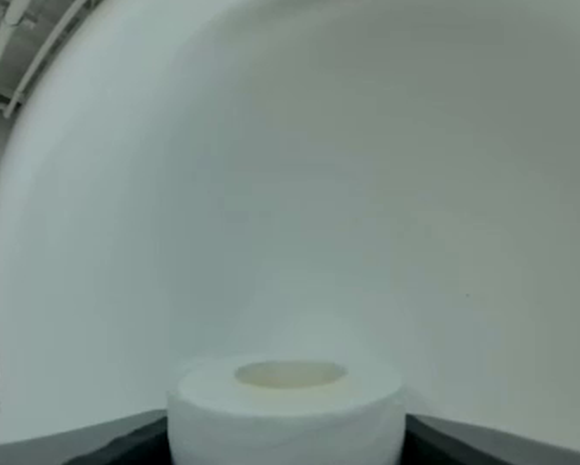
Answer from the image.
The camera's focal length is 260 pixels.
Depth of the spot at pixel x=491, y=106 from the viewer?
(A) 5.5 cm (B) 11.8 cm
B
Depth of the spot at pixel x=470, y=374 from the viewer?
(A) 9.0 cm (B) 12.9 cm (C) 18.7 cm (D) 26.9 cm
A
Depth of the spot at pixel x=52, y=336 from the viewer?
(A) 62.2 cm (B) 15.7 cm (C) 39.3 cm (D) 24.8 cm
D
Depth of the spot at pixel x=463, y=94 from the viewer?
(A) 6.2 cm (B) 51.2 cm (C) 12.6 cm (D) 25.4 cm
C
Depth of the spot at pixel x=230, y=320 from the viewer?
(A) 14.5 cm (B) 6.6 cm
A
